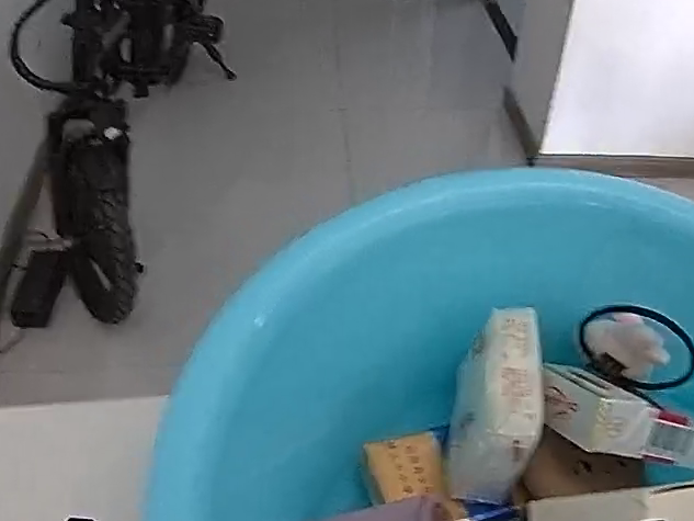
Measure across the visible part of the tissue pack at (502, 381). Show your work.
Actual size ≈ 8.6 cm
Edges: (488, 502), (511, 307)
Apparent size = √((511 − 488)² + (502 − 307)²) = 196 px
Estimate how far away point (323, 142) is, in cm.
164.7
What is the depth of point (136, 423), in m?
0.344
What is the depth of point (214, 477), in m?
0.204
